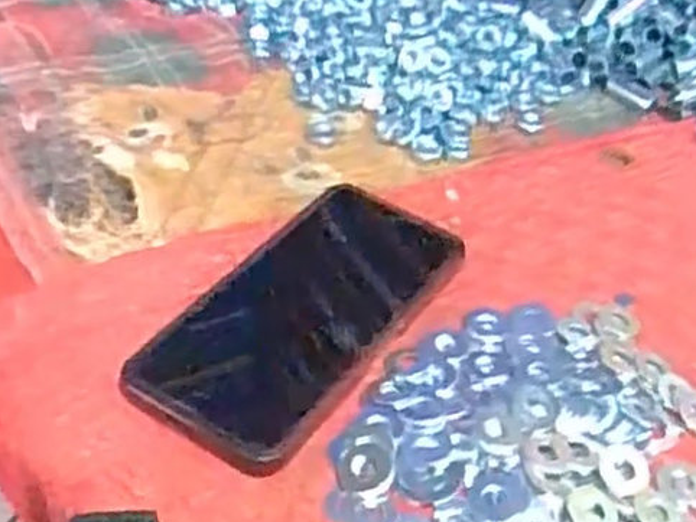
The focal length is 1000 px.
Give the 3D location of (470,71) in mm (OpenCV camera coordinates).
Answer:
(75, -115, 611)

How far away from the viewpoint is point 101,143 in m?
0.533

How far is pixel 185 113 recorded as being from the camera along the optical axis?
56.1cm

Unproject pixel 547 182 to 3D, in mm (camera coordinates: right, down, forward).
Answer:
(109, -43, 542)

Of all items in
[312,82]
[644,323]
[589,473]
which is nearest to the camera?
[589,473]

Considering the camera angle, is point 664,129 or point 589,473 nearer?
point 589,473

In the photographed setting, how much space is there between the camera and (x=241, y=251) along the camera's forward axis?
1.554 ft

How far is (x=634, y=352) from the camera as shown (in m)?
0.459

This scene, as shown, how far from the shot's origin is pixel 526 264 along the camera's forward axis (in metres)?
0.487

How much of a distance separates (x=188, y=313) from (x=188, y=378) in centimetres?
3.9

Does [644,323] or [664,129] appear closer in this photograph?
[644,323]

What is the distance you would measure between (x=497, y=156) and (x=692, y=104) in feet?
0.460

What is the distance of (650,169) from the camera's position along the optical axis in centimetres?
56.1

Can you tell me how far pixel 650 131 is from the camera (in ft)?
1.945

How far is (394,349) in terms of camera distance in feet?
1.451

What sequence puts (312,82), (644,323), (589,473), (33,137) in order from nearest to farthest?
(589,473)
(644,323)
(33,137)
(312,82)

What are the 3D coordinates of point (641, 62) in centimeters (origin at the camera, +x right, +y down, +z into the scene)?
(18.8, -12.7, 63.7)

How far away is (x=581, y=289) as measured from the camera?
1.582 feet

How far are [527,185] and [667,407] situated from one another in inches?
6.09

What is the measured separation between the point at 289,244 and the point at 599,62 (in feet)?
0.913

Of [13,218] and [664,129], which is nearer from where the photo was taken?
[13,218]

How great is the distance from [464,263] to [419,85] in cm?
14.7

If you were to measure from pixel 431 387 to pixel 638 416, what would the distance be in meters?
0.092
